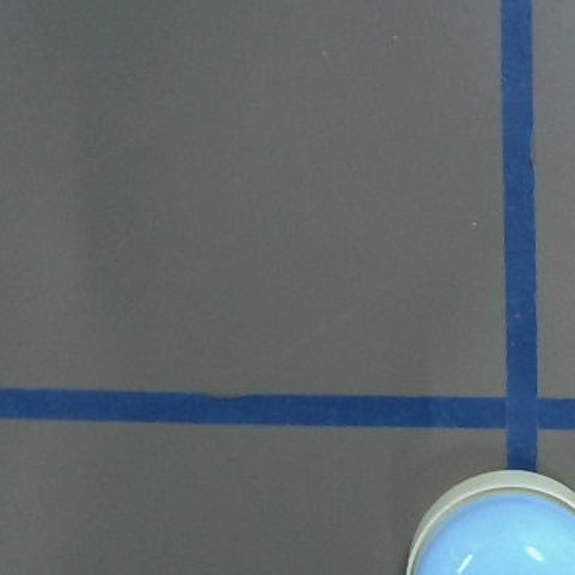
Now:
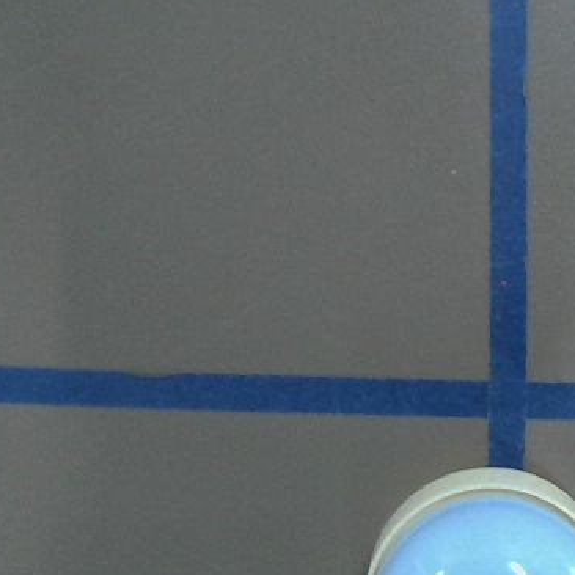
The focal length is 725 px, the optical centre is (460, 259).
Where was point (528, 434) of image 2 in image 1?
[540, 442]
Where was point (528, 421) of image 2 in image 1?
[540, 431]
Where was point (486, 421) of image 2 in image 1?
[504, 431]
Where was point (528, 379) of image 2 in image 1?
[539, 395]
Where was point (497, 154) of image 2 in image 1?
[510, 208]
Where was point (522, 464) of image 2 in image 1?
[535, 466]
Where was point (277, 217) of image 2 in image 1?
[328, 263]
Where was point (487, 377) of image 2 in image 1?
[505, 394]
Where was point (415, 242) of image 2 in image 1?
[443, 283]
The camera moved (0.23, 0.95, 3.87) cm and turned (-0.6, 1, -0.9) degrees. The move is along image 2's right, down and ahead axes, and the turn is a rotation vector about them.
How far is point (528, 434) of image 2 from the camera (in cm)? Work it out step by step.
Match in image 1: (540, 442)
Lens distortion: small
Corrected for the turn = (540, 442) rotated by (0.6, -1, 0.9) degrees = (524, 435)
Disparity in x = 524 - 528 = -4 px, too small to triangulate
Depth by eye ≈ 19.4 cm
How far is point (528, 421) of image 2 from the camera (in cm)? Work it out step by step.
Match in image 1: (540, 431)
Lens distortion: small
Corrected for the turn = (540, 431) rotated by (0.6, -1, 0.9) degrees = (524, 424)
Disparity in x = 524 - 528 = -4 px, too small to triangulate
Depth by eye ≈ 19.4 cm
